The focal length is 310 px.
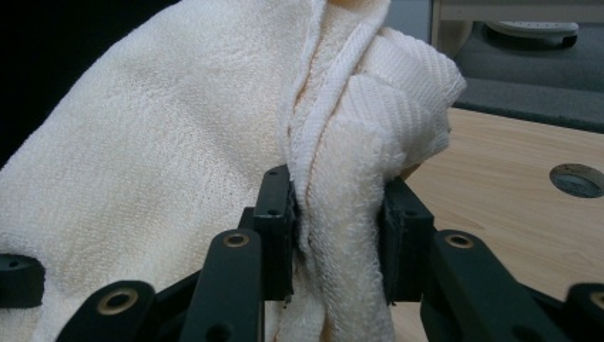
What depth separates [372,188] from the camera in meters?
0.084

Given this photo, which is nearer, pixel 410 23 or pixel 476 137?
pixel 476 137

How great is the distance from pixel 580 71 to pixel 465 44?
0.524 meters

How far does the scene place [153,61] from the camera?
0.398 ft

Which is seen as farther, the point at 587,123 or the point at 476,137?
the point at 587,123

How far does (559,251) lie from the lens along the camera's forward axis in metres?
0.278

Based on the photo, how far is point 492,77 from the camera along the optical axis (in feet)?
4.539

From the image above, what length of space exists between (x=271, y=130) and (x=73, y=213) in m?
0.072

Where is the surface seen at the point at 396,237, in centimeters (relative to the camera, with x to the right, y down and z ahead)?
(2.4, 1.6, 7.6)

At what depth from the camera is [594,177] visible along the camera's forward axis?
1.054 feet

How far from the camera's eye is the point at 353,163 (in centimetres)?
8.3

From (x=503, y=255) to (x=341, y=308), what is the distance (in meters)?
0.273

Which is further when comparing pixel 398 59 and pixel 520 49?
pixel 520 49

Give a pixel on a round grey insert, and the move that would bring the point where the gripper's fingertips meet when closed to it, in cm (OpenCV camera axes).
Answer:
(577, 178), offset (28.3, 0.2, 21.2)

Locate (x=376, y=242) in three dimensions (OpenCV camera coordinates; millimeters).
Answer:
(21, 20, 86)

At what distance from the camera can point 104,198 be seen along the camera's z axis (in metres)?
0.105

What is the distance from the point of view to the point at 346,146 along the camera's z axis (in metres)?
0.084

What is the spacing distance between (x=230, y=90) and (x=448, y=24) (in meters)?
1.529
